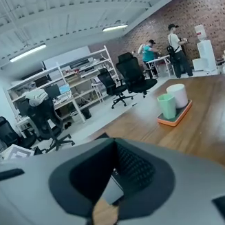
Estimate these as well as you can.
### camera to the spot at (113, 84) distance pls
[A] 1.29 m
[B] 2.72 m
B

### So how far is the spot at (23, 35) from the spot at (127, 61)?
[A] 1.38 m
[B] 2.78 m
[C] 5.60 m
B

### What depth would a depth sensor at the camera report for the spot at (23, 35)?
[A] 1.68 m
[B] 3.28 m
A

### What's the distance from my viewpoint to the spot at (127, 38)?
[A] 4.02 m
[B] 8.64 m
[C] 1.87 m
A

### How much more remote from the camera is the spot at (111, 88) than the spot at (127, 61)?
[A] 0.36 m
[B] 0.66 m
B

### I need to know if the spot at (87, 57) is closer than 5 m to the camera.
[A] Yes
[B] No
A

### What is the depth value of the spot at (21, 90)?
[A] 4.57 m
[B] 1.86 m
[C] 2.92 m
C

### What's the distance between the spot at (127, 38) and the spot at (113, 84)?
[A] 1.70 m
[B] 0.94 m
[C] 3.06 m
C

